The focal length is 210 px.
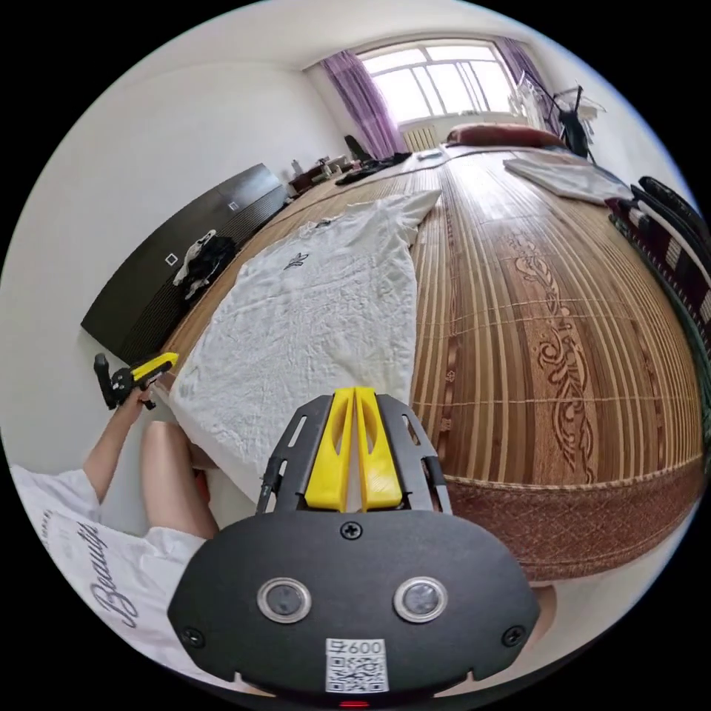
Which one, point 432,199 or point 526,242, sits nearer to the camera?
point 526,242

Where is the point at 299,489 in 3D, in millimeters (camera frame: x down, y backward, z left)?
(40, -59, 18)

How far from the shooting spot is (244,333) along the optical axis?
42.7cm

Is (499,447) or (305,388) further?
(305,388)

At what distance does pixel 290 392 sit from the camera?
10.62 inches

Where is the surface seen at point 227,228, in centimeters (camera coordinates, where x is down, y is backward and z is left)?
(-113.6, -131.9, 106.2)

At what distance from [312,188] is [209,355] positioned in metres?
2.107

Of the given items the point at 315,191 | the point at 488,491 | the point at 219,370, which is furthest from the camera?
the point at 315,191

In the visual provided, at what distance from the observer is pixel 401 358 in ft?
0.738

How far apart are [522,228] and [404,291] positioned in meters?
0.234

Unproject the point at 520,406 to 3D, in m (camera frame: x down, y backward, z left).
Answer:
(0.034, -0.141, -0.138)

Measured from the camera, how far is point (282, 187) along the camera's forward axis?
1.646 m

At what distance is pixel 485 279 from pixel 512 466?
0.216 m

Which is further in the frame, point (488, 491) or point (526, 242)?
point (526, 242)

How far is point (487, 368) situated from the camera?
0.173 m

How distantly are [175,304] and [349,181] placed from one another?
136.3cm

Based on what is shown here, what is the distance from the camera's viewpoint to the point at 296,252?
572mm

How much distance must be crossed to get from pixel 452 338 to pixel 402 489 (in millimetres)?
188

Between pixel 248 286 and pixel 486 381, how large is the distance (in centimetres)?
68.1

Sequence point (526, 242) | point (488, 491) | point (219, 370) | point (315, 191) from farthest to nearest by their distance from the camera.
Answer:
point (315, 191) > point (219, 370) > point (526, 242) > point (488, 491)

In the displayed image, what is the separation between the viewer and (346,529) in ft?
0.148

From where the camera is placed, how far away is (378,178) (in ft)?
2.681

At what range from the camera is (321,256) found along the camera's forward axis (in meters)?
0.465
